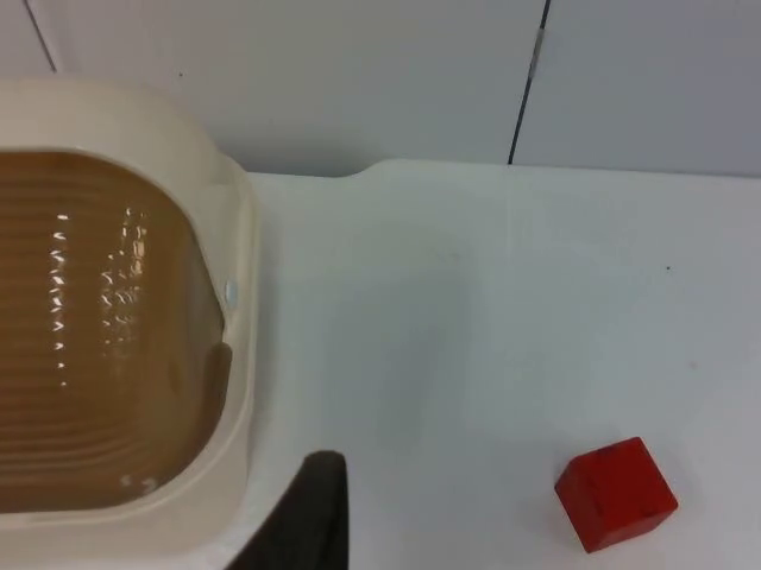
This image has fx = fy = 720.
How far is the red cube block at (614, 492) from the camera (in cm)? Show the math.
Actual span: about 6.8 cm
Opposite edges: (568, 516), (659, 470)
Span in pixels = sqrt((659 - 568)^2 + (516 - 470)^2) = 102 px
Depth = focal length * actual span / span in pixels = 720 * 6.8 / 102 = 48.0 cm
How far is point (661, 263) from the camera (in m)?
0.62
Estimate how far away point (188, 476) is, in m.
0.36
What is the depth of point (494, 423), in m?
0.53
